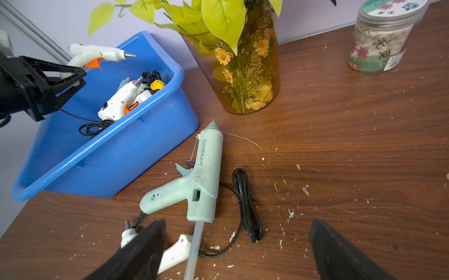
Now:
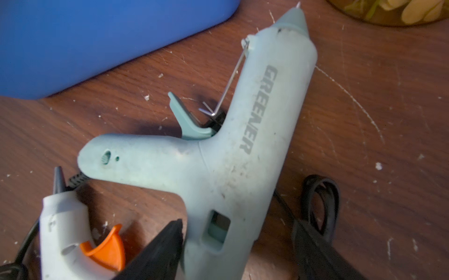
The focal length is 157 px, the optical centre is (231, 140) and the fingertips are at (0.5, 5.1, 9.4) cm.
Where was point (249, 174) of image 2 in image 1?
[203, 171]
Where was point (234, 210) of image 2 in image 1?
[200, 183]
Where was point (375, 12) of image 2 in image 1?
[245, 110]
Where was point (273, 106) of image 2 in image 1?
[206, 149]
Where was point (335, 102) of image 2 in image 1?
[242, 143]
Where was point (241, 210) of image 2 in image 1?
[203, 182]
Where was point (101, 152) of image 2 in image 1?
[150, 196]
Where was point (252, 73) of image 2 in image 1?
[199, 144]
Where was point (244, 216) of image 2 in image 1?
[204, 184]
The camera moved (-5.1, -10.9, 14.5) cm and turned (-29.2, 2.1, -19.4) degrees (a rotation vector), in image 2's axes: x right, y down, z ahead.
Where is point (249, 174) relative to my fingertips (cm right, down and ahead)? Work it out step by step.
In image 1: (203, 171)
Lens distortion: small
Corrected for the turn = (203, 171) rotated by (29.2, -2.1, 19.4) degrees = (201, 77)
Shift in y = 77 − 174 = -97 px
Pixels from centre = 77 − 140 = -63 px
Depth = (focal length × move down − pixels from centre × move ahead) ÷ shift = (157 × (-10.9) − (-63) × 14.5) ÷ (-97) = (-1711.3 − (-913.5)) ÷ (-97) = -797.8 ÷ (-97) = 8.2 cm
Right of the camera = (x − centre x) × depth ÷ focal length = (249 − 231) × 8.2 ÷ 157 = 0.9 cm
Down from the camera = (y − centre y) × depth ÷ focal length = (174 − 140) × 8.2 ÷ 157 = 1.8 cm
Offset = (right, down, depth) − fingertips = (0.9, 1.8, 8.2) − (0.5, 5.1, 9.4) = (0.4, -3.3, -1.2) cm
Would closing now pinch that exact spot? no
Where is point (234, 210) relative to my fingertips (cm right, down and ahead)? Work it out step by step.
In image 1: (200, 183)
Lens distortion: small
Corrected for the turn = (200, 183) rotated by (29.2, -2.1, 19.4) degrees = (195, 89)
Shift in y = 89 − 210 = -121 px
Pixels from centre = 89 − 140 = -51 px
Depth = (focal length × move down − pixels from centre × move ahead) ÷ shift = (157 × (-10.9) − (-51) × 14.5) ÷ (-121) = (-1711.3 − (-739.5)) ÷ (-121) = -971.8 ÷ (-121) = 8.0 cm
Right of the camera ≈ 0.1 cm
Down from the camera ≈ 3.3 cm
Offset = (right, down, depth) − fingertips = (0.1, 3.3, 8.0) − (0.5, 5.1, 9.4) = (-0.4, -1.8, -1.4) cm
Would closing now pinch that exact spot? no
